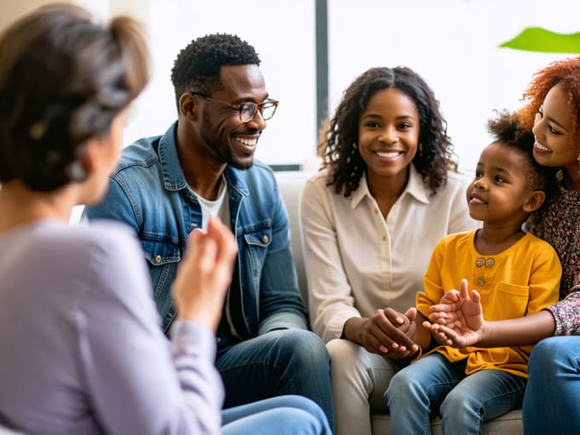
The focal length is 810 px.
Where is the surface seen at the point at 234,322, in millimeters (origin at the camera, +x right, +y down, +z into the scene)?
(-143, 272, 2099)

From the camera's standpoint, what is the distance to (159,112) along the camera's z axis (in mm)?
4141

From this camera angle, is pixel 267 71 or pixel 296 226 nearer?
pixel 296 226

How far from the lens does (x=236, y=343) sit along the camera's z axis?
6.83ft

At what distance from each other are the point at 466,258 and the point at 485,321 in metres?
0.31

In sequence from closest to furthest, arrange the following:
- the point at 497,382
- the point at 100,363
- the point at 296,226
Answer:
the point at 100,363 < the point at 497,382 < the point at 296,226

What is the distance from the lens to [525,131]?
1.96 metres

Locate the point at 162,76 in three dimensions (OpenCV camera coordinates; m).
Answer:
(-0.65, -0.72, 4.13)

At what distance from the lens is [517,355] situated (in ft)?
6.10

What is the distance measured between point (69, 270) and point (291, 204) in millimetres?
1630

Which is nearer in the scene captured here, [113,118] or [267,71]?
[113,118]

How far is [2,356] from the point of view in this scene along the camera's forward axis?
797mm

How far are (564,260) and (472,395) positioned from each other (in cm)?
41

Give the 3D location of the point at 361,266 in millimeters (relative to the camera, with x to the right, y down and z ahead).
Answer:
(190, 130, 2149)

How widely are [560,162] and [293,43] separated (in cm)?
292

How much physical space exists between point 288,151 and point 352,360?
2.90m

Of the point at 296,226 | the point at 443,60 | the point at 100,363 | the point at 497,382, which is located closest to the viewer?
the point at 100,363

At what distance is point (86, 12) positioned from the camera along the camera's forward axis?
2.99 feet

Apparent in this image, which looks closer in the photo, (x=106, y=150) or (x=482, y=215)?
(x=106, y=150)

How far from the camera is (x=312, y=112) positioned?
4651 millimetres

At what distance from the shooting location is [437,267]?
2.02m

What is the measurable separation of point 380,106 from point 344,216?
31 centimetres

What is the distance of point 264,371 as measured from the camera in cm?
187
